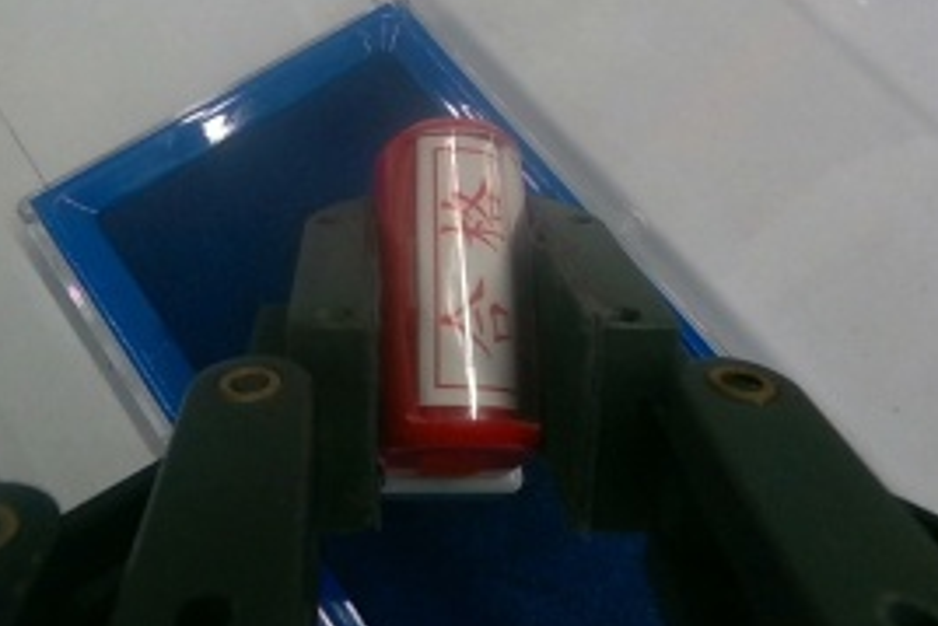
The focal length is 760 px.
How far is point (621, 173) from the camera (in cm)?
16.4
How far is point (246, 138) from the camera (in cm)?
14.1
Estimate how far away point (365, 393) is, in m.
0.076
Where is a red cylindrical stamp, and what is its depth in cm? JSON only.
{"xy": [460, 428], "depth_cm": 8.4}
